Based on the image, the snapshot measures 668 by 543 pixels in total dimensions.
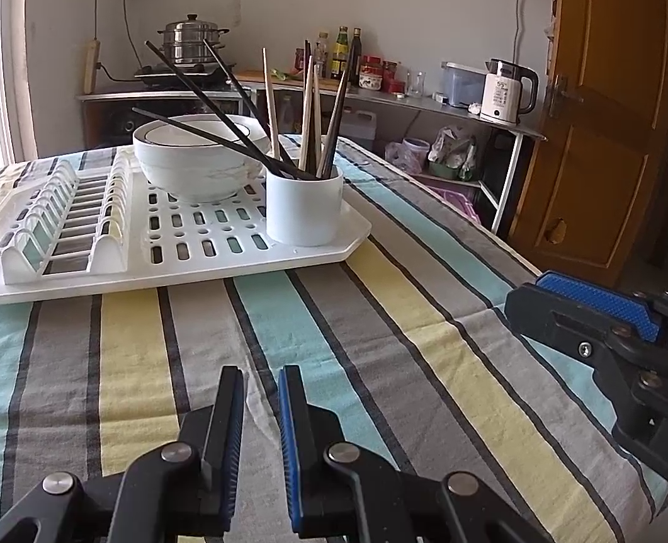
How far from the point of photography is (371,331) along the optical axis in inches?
10.77

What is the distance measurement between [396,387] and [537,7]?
198.7cm

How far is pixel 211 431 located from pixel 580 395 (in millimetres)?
281

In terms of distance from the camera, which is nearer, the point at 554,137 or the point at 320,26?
the point at 554,137

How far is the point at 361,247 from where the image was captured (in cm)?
37.4

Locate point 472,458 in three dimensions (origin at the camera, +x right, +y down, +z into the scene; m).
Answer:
(0.083, 0.105, 0.194)

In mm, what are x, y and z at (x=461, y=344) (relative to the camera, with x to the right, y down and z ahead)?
(97, 53, 276)

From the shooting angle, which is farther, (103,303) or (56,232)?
(56,232)

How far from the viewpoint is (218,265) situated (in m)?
0.296

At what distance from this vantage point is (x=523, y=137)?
4.395ft

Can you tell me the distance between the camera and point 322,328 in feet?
0.876

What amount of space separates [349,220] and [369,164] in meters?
0.261

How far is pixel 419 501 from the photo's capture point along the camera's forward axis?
7.0cm

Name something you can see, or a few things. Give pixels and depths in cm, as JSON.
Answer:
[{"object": "bowl", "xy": [199, 164], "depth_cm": 34.1}, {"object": "chopsticks", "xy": [306, 124], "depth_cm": 34.6}, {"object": "white cup", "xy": [305, 208], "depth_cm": 31.6}, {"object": "white drying rack", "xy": [155, 271], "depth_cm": 27.6}, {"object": "striped tabletop", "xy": [143, 371], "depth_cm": 20.6}]

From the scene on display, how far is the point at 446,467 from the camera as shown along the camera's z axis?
0.617 ft

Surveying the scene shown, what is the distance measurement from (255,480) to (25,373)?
159 mm

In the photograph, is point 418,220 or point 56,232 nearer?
point 56,232

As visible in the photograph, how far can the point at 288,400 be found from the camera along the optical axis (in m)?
0.100
